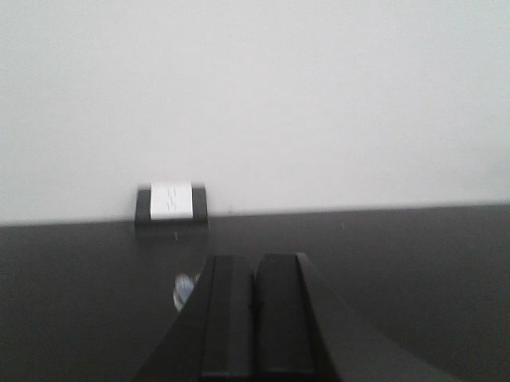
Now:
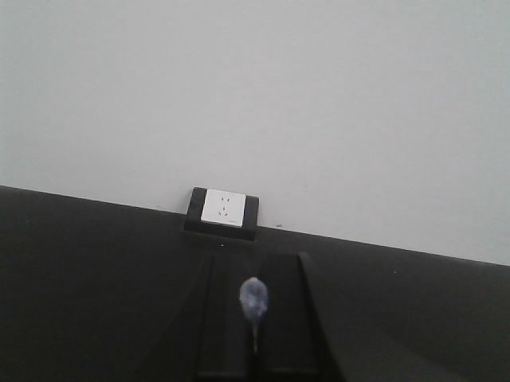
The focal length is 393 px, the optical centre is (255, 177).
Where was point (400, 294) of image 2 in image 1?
[348, 239]
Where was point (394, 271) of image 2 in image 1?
[341, 224]
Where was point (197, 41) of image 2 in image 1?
[110, 41]
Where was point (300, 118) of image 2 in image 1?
[227, 99]
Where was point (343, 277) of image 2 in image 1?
[294, 237]
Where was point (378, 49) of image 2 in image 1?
[285, 23]
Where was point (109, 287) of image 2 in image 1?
[63, 288]
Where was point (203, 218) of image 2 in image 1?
[153, 216]
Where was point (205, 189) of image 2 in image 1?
[149, 186]
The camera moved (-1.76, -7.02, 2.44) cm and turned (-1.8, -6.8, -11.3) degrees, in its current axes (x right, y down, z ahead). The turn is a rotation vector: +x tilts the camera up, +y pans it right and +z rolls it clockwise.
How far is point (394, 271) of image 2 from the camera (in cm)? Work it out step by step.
Match in image 1: (341, 224)
Lens distortion: small
Without the rotation = (341, 224) rotated by (1.8, 6.8, 11.3) degrees = (381, 234)
Shift in y = 234 − 271 = -37 px
Pixels from centre = 234 − 177 = 57 px
Depth = (focal length × move down − pixels from centre × move ahead) / shift = (393 × (-7.02) − 57 × 2.44) / (-37) = (-2758.86 − 139.08) / (-37) = -2897.94 / (-37) = 78.3 cm
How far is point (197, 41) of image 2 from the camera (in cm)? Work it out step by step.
Match in image 1: (110, 41)
Lens distortion: small
Without the rotation = (110, 41) rotated by (1.8, 6.8, 11.3) degrees = (189, 11)
Shift in y = 11 − 41 = -30 px
Pixels from centre = 11 − 177 = -166 px
Depth = (focal length × move down − pixels from centre × move ahead) / shift = (393 × (-7.02) − (-166) × 2.44) / (-30) = (-2758.86 − (-405.04)) / (-30) = -2353.82 / (-30) = 78.5 cm
